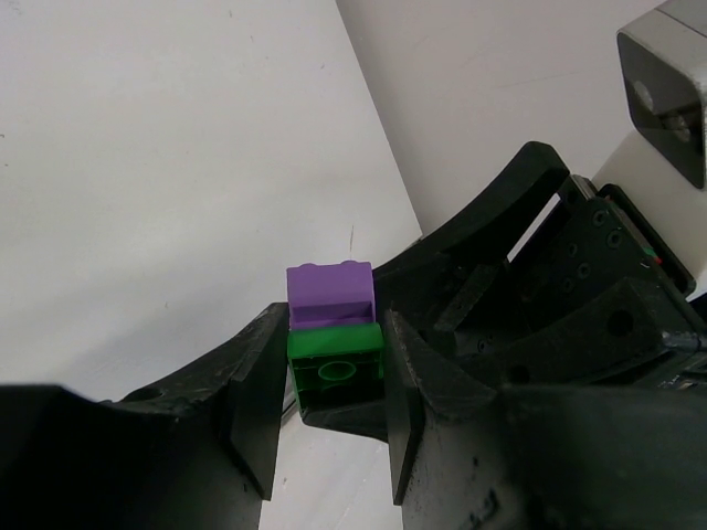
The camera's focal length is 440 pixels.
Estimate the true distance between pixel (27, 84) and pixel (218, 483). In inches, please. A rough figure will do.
16 in.
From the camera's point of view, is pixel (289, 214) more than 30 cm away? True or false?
True.
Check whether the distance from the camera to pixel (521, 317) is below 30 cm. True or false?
True.
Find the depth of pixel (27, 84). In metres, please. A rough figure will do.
0.34 m.
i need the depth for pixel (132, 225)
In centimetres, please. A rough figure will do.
39 cm.
